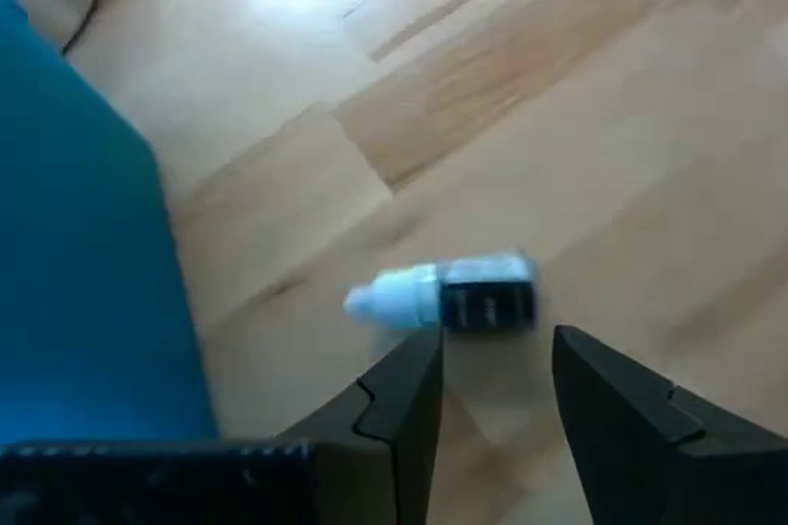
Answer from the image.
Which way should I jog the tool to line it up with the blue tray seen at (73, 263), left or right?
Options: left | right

left

